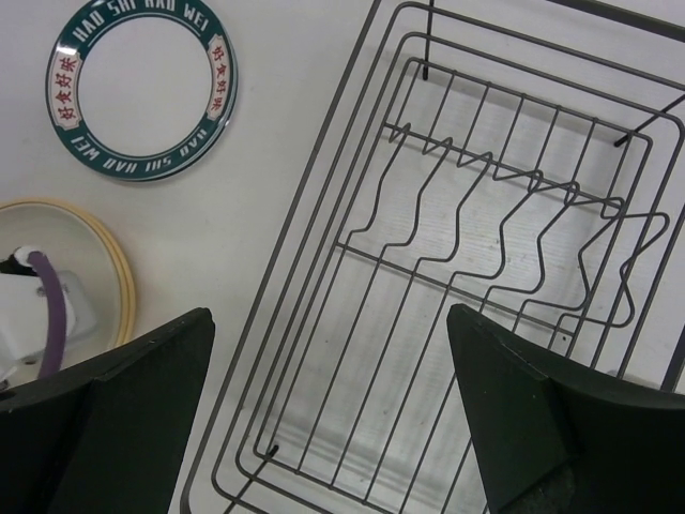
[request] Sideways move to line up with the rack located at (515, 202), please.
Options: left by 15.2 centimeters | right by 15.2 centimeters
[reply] right by 15.2 centimeters
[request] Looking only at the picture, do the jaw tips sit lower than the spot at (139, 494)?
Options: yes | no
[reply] no
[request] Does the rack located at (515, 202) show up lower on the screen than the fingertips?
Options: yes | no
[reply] no
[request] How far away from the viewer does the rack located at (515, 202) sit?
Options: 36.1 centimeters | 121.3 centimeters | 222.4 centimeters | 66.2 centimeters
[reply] 36.1 centimeters
